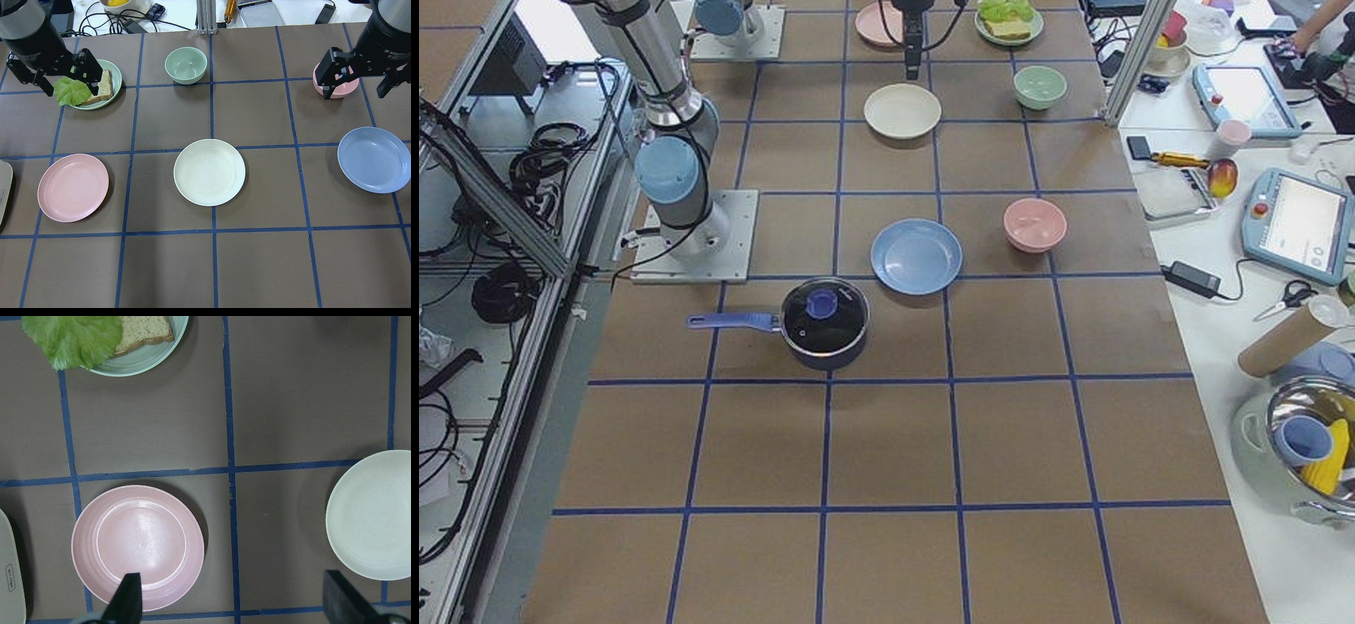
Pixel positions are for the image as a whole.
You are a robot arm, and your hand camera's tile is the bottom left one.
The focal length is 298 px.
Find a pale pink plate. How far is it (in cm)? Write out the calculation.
Position in the image: (138, 547)
Endpoints: (73, 531), (202, 562)
Span in pixels = √((202 − 73)² + (562 − 531)²) = 133 px
True span ≈ 20.4 cm
Depth = focal length × true span ÷ span in pixels = 298 × 20.4 ÷ 133 = 45.7 cm
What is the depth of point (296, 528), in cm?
47.5
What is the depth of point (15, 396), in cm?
44.7
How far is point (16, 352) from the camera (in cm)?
43.8
